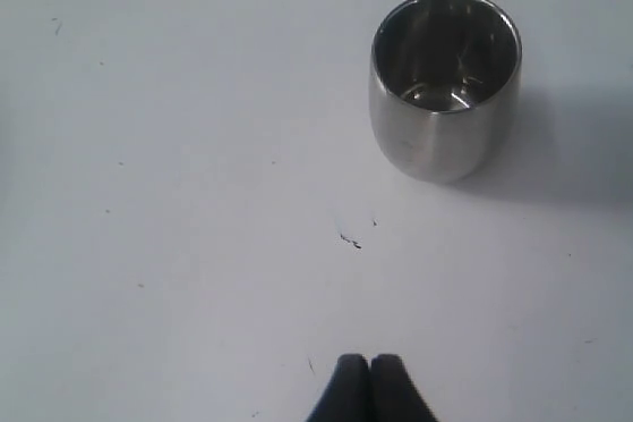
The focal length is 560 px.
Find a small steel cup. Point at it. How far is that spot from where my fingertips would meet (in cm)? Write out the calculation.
Where the fingertips would meet: pixel (368, 395), depth ≈ 12.0 cm
Small steel cup: pixel (446, 56), depth ≈ 29.8 cm
Forward = object depth - fingertip depth = 29.8 - 12.0 = 17.8 cm
Right of the fingertips ≈ 4.4 cm
Down from the fingertips ≈ -13.3 cm
Distance = √(forward² + right² + down²) = √(17.8² + 4.4² + (-13.3)²) = 22.7 cm
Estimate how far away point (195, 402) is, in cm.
28.2
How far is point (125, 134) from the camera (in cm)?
35.2
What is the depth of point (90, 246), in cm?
32.2
